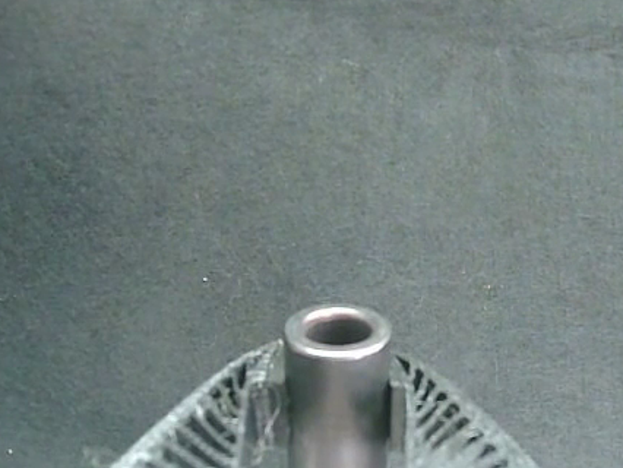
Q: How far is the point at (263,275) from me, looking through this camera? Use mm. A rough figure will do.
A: 246 millimeters
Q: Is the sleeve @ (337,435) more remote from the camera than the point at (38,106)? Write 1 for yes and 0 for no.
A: 0
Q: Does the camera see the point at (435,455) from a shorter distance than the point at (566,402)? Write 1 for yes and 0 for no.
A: 1
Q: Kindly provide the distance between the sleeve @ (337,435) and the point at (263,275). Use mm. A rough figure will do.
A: 129 millimeters
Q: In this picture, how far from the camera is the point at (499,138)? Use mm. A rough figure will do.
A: 263 millimeters
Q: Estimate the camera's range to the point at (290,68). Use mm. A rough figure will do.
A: 261 millimeters
